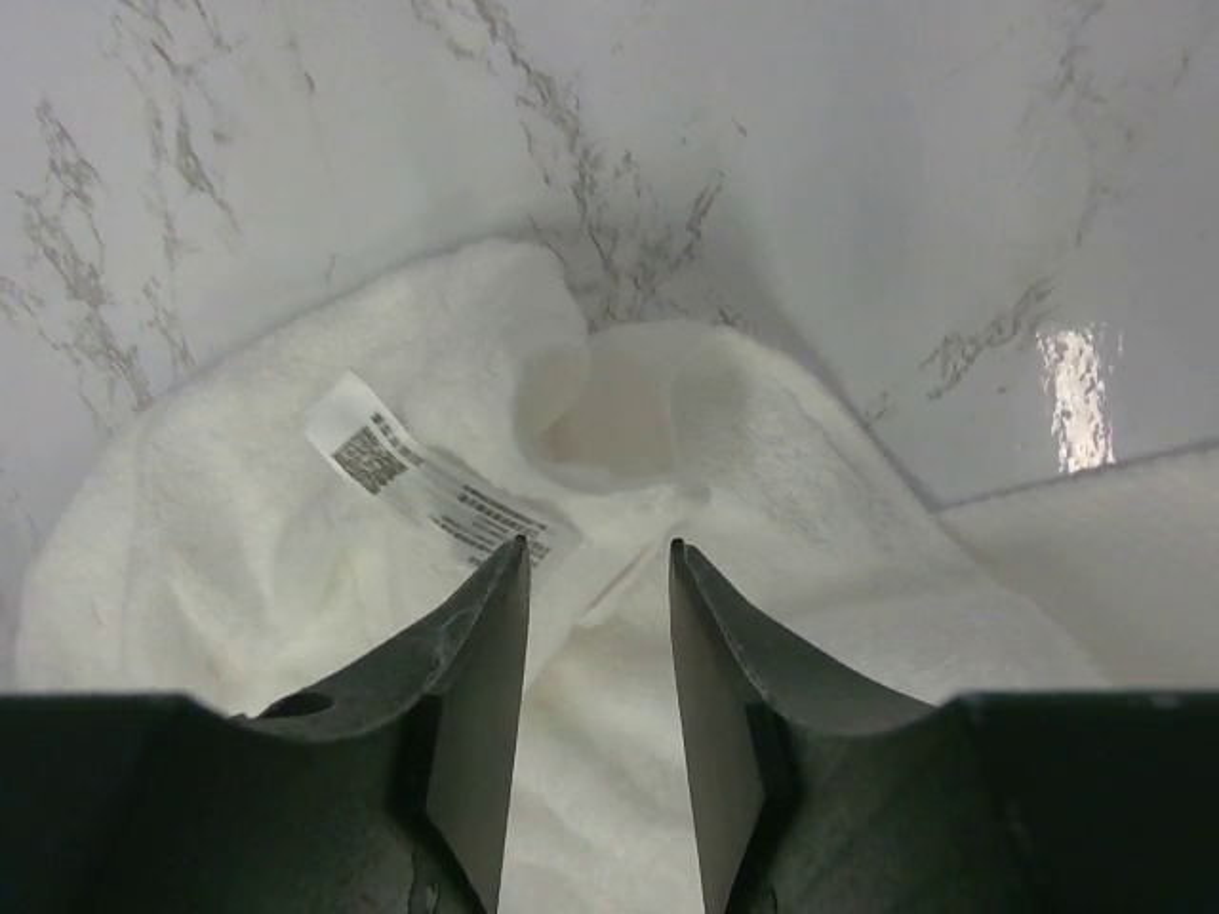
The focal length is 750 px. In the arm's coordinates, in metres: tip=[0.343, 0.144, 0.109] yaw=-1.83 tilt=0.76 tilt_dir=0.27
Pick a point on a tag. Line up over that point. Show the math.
Tag: pixel (353, 429)
Going straight down, the gripper lands at: (730, 462)
Gap right in the picture ≈ -0.071 m
Gap up in the picture ≈ 0.019 m
Picture right, in the arm's axes = (cos(yaw), sin(yaw)) = (cos(-1.83), sin(-1.83)) = (-0.256, -0.967)
Picture up, in the arm's axes = (-sin(yaw), cos(yaw)) = (0.967, -0.256)
Move = gap right * picture right + gap up * picture up = -0.071 * (-0.256, -0.967) + 0.019 * (0.967, -0.256) = (0.037, 0.064) m
Target = tip + move = (0.343, 0.144) + (0.037, 0.064) = (0.380, 0.208) m
Distance to move = sqrt(0.037^2 + 0.064^2) = 0.074 m
Lined up before the move (within 0.02 m)? 0.074 >= 0.02, so no
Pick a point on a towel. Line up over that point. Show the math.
Towel: pixel (214, 566)
Going straight down, the gripper lands at: (730, 462)
Gap right in the picture ≈ -0.198 m
Gap up in the picture ≈ -0.054 m
Picture right, in the arm's axes = (cos(yaw), sin(yaw)) = (cos(-1.83), sin(-1.83)) = (-0.256, -0.967)
Picture up, in the arm's axes = (-sin(yaw), cos(yaw)) = (0.967, -0.256)
Move = gap right * picture right + gap up * picture up = -0.198 * (-0.256, -0.967) + (-0.054) * (0.967, -0.256) = (-0.002, 0.205) m
Target = tip + move = (0.343, 0.144) + (-0.002, 0.205) = (0.341, 0.349) m
Distance to move = sqrt((-0.002)^2 + 0.205^2) = 0.205 m
Lined up before the move (within 0.02 m)? 0.205 >= 0.02, so no
